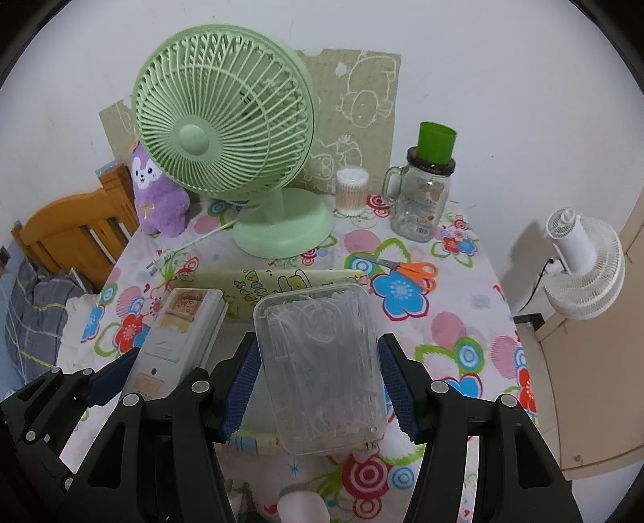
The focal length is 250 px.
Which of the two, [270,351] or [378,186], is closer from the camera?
[270,351]

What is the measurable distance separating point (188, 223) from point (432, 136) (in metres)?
0.451

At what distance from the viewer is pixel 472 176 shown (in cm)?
42.5

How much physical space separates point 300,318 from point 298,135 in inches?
6.66

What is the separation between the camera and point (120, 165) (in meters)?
0.371

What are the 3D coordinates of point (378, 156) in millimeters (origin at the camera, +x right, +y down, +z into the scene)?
(109, -221, 413)

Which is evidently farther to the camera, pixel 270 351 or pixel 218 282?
pixel 218 282

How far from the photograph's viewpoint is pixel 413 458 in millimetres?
191

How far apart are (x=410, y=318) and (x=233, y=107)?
0.300 m

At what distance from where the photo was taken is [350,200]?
402 mm

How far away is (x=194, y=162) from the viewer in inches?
8.17

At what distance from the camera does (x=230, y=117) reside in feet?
0.546

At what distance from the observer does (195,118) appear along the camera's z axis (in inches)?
6.46

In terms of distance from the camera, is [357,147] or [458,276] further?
[357,147]

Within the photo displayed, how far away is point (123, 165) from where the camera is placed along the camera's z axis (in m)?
0.376

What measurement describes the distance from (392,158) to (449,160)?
15.8 cm

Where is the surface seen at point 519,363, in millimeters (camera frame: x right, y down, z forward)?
(270, 119, 240)

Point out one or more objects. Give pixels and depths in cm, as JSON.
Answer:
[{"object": "floral desk", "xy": [463, 322], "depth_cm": 28.7}]
